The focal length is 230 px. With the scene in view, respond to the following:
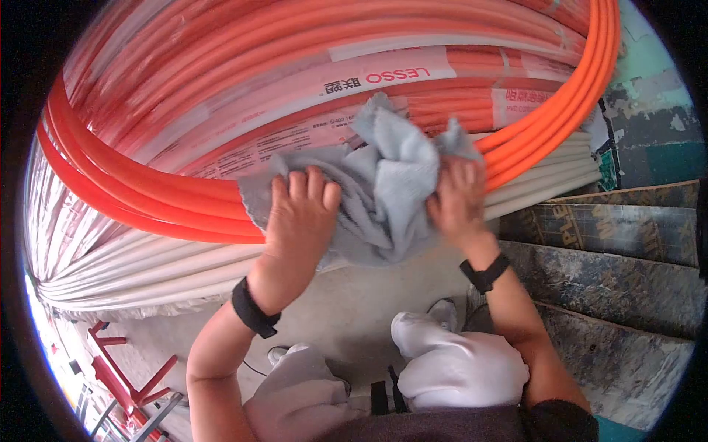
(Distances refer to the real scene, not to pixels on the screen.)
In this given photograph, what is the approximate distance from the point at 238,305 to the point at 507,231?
1.904 ft

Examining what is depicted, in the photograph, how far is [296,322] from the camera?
0.51 meters

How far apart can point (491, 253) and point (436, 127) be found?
21.0 cm

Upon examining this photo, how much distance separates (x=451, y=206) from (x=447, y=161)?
2.33 inches

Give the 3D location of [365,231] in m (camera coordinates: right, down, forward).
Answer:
(-0.005, 0.003, 0.282)

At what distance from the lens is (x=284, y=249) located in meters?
0.21

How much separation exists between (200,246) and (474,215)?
0.43 m

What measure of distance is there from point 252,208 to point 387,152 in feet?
0.60

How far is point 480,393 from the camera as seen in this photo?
155mm

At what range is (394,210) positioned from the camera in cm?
27.0

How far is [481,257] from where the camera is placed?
1.002 feet

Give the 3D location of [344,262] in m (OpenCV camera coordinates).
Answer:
(-0.038, 0.050, 0.335)

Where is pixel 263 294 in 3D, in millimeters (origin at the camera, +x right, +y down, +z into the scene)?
(-103, 64, 198)

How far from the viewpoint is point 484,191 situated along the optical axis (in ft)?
1.01

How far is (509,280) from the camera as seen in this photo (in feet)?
0.92

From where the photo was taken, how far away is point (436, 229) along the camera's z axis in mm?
316

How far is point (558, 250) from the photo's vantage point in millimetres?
326

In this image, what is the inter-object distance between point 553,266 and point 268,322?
0.49m
